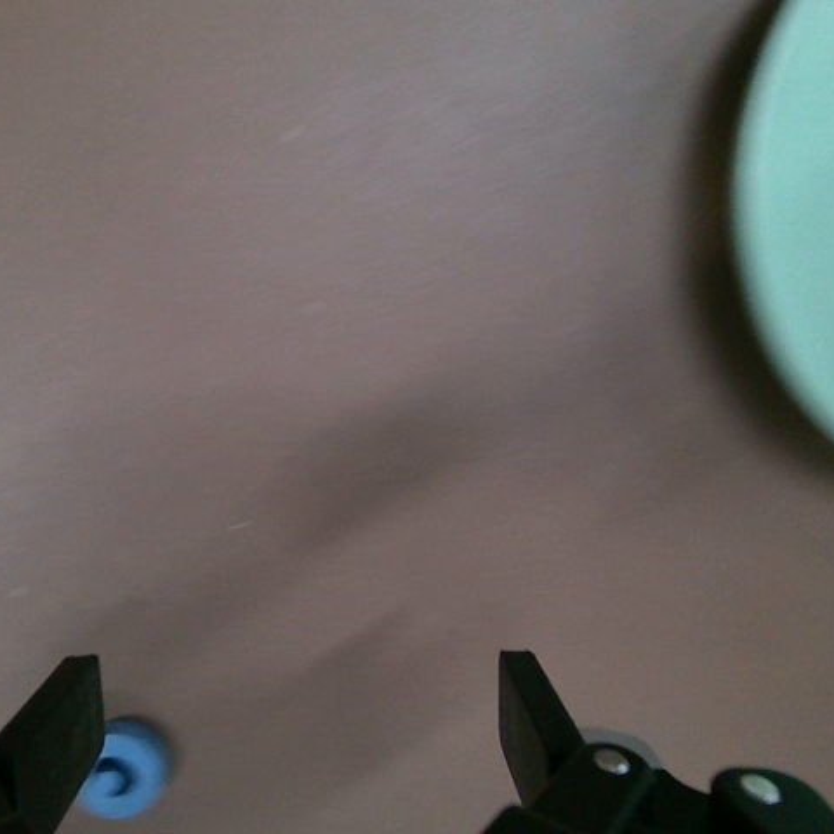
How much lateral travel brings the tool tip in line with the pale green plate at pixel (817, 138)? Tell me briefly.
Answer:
Around 156 millimetres to the right.
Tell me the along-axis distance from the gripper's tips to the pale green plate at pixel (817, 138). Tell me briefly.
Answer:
About 55 millimetres, forward only.
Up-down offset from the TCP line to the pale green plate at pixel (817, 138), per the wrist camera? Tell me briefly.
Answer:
A correction of 140 millimetres up.
